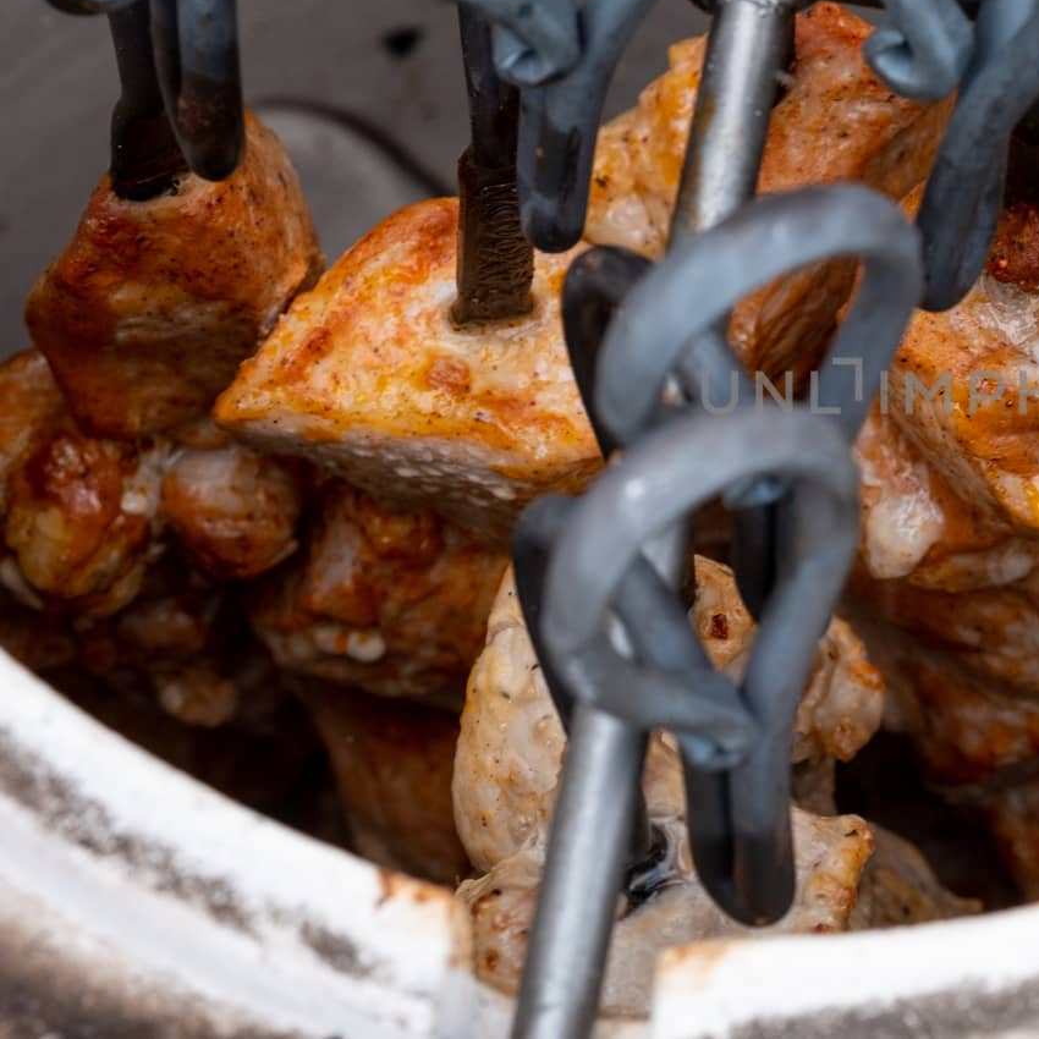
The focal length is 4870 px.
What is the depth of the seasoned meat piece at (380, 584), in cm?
85.0
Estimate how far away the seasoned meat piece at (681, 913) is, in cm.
77.5
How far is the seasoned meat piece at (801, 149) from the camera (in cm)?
81.2
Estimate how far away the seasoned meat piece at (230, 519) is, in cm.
84.0
